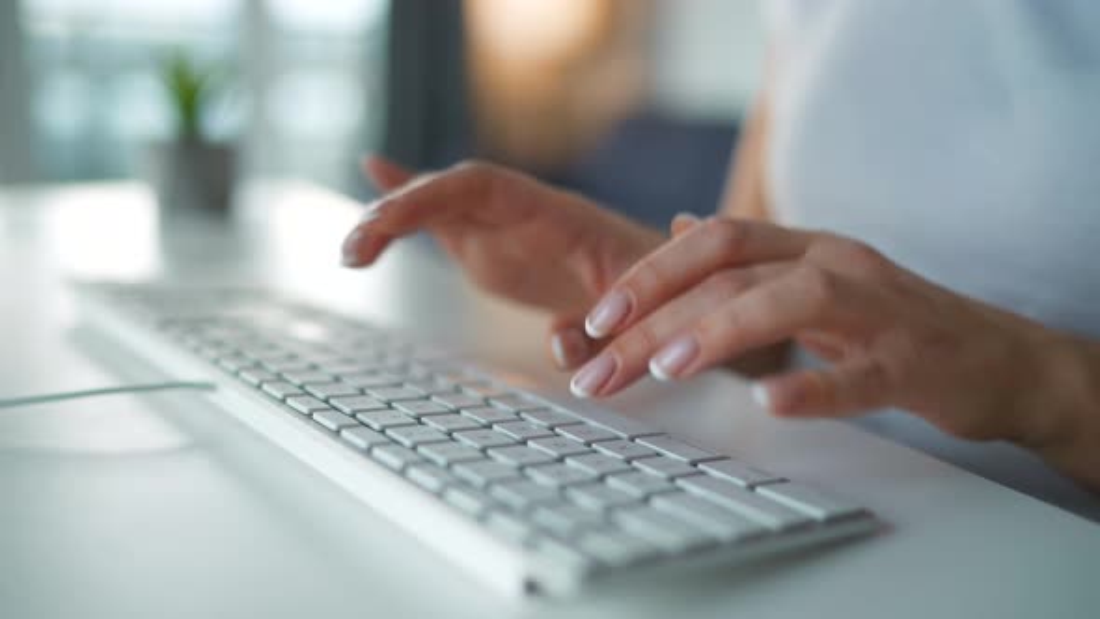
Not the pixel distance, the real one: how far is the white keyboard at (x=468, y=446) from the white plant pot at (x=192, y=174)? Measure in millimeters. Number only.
953
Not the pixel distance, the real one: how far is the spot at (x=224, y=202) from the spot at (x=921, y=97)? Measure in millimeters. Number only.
756
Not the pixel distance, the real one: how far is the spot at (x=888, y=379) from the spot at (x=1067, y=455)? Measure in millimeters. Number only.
121
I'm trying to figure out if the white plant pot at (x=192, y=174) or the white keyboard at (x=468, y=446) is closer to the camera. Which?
white keyboard
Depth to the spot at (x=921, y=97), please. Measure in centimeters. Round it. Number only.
97
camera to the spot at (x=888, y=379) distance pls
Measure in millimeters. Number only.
621
